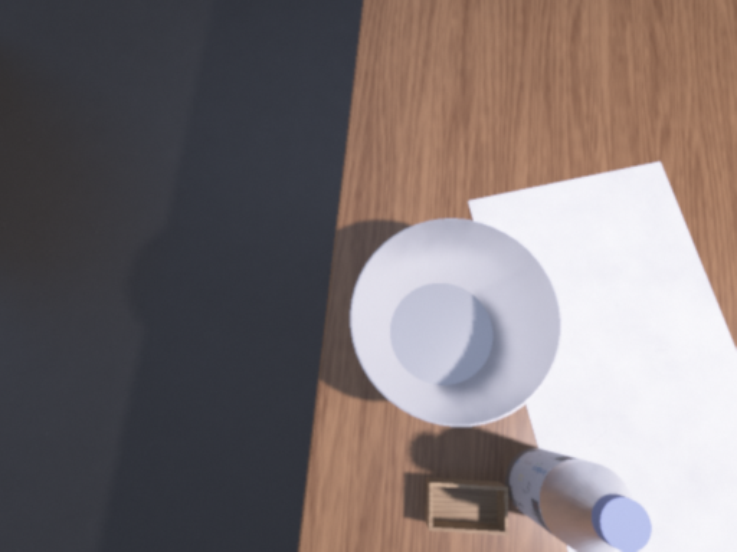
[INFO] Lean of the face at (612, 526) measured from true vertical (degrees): 90
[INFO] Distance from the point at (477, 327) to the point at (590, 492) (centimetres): 19
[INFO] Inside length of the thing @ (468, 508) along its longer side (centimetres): 6
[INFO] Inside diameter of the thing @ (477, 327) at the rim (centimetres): 17
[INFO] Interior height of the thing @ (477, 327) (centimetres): 9
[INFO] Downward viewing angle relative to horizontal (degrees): 75
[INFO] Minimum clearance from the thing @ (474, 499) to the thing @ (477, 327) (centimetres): 7
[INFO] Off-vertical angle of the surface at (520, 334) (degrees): 21
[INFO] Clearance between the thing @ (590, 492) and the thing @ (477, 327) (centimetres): 5
